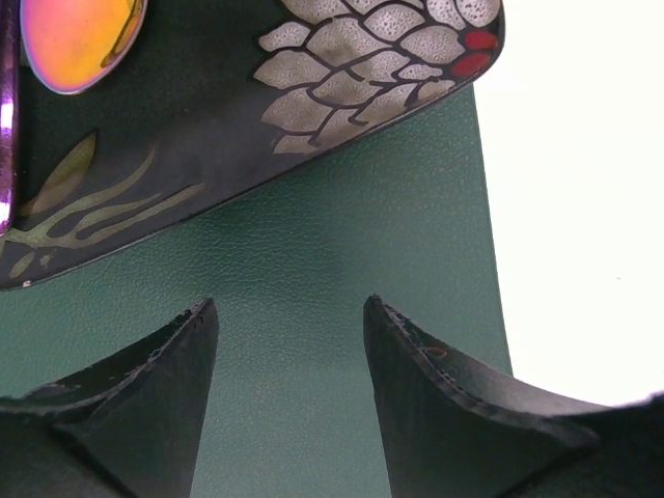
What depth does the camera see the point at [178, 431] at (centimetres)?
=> About 9.6 centimetres
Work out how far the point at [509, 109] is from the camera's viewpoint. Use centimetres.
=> About 16.7 centimetres
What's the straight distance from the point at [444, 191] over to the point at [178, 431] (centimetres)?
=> About 12.5 centimetres
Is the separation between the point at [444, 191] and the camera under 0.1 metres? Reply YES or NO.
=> NO
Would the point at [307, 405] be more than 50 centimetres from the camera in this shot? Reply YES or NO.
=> NO
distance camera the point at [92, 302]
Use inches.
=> About 6.7 inches
